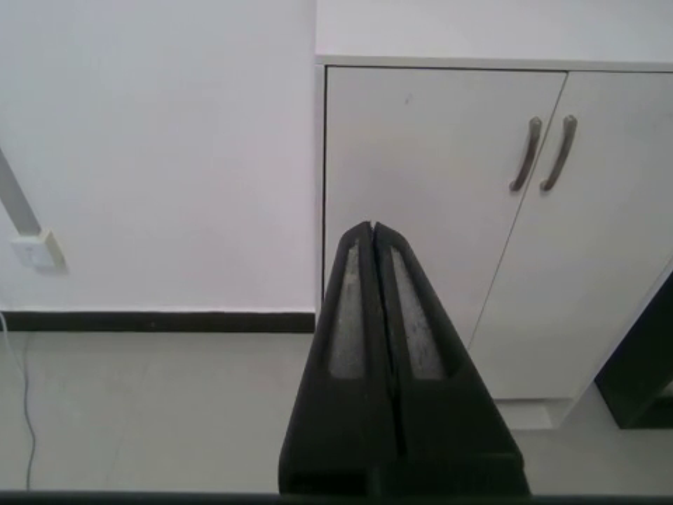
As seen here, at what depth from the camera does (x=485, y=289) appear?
623 mm

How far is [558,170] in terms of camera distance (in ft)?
1.608

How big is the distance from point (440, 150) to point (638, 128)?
0.203 metres

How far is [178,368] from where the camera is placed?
0.980 metres

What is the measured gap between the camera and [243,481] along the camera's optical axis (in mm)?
826

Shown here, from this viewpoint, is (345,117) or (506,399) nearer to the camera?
(345,117)

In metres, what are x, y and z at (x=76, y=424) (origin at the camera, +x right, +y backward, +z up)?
(-0.510, -0.892, -0.337)

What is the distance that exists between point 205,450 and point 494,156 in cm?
73.6

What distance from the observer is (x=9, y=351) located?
100.0cm

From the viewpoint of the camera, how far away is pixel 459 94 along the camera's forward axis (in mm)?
432

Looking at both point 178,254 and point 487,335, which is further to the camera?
point 178,254

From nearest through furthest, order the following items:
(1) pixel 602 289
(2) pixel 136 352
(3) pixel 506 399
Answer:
(1) pixel 602 289 → (3) pixel 506 399 → (2) pixel 136 352

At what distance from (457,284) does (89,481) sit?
0.730 meters

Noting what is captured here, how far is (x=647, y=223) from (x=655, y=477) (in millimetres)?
600

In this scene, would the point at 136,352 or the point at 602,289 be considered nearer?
the point at 602,289

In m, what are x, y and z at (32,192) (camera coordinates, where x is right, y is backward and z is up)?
(-0.530, -0.798, 0.104)

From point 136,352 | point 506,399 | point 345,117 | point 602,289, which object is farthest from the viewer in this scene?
point 136,352

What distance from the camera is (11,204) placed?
79.6 cm

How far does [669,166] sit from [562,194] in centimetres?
11.2

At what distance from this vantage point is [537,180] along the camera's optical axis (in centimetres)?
50.4

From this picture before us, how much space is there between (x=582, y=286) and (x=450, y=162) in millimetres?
296

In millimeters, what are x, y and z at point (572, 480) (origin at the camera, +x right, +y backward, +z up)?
(442, -851, -426)

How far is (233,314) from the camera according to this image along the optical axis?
1.009 m
